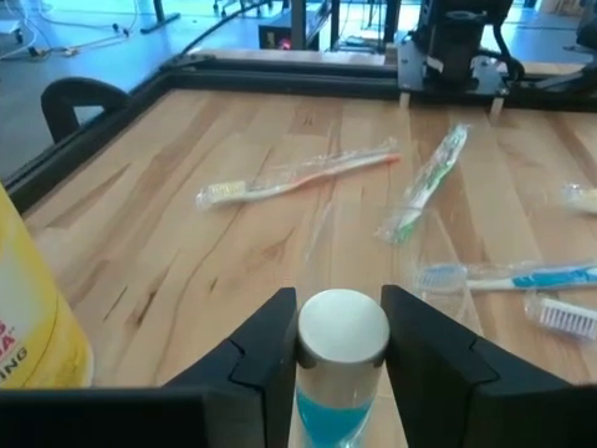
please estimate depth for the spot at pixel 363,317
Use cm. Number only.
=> 9.6
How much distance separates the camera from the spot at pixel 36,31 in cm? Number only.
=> 368.9
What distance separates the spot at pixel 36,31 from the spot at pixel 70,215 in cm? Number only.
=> 438.1
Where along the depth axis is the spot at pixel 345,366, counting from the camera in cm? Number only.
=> 8.7
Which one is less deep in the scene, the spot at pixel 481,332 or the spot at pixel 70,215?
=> spot at pixel 481,332
